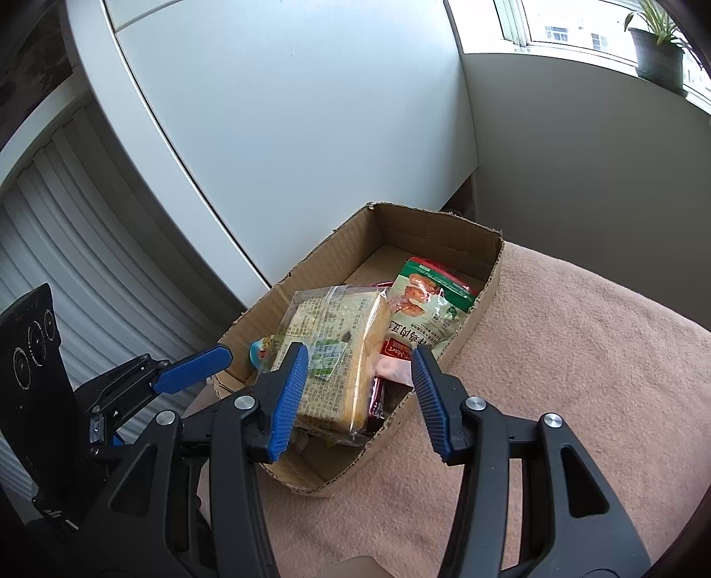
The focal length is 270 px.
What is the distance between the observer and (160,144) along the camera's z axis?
0.175 m

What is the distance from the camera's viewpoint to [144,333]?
0.329m

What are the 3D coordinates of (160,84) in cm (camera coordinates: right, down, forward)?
(-17.9, -17.8, 15.0)

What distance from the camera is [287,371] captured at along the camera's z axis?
9.4 centimetres

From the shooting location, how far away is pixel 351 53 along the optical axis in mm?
277

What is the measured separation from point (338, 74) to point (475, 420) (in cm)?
37.9

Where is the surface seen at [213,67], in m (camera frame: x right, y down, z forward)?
(-0.140, -0.208, 0.179)

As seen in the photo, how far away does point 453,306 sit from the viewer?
0.218 meters

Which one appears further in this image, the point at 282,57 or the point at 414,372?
the point at 282,57

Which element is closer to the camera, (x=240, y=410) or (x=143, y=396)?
(x=240, y=410)

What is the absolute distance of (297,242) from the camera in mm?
337

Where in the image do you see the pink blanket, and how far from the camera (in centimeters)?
[577,378], 16.0 centimeters

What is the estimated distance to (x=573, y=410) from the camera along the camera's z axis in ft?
0.478

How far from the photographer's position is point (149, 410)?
1.123 ft

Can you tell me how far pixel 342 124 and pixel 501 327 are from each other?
1.002 ft

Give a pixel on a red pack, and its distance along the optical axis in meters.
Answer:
(377,402), 0.181 meters

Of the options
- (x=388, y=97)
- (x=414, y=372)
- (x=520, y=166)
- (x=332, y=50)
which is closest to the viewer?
(x=414, y=372)

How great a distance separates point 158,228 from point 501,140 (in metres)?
0.724

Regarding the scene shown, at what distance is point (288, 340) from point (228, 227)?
0.477ft
